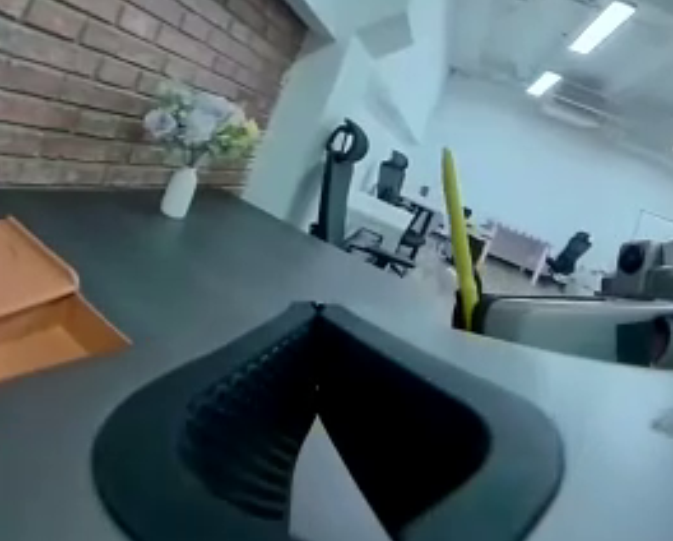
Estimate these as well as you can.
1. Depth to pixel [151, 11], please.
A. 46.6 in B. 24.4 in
B
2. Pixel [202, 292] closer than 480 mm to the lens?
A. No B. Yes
A
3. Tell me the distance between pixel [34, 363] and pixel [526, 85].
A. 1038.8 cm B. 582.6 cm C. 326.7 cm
B
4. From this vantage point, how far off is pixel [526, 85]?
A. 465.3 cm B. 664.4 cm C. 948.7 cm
A
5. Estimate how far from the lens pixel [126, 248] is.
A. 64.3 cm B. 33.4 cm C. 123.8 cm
A
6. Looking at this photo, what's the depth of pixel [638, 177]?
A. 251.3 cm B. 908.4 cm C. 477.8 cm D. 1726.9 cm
C
